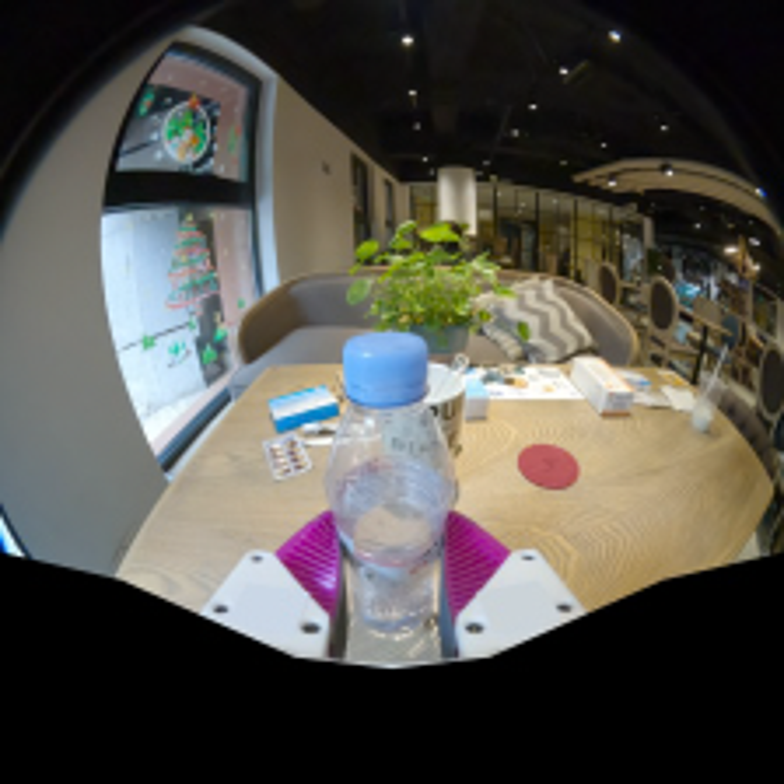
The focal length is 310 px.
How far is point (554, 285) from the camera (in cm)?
136.6
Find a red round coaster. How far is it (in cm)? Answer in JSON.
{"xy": [547, 463], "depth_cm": 36.0}
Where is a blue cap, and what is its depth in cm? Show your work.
Location: (386, 365)
Edge pixels: (344, 371), (425, 371)
Apparent span = 425 - 344 = 81 px
Physical span ≈ 2.5 cm
Depth = focal length × physical span / apparent span = 310 × 2.5 / 81 = 9.6 cm
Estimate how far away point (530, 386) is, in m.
0.553
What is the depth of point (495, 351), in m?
1.290
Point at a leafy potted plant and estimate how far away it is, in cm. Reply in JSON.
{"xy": [428, 281], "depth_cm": 50.0}
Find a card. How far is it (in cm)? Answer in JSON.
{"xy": [285, 456], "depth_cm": 39.3}
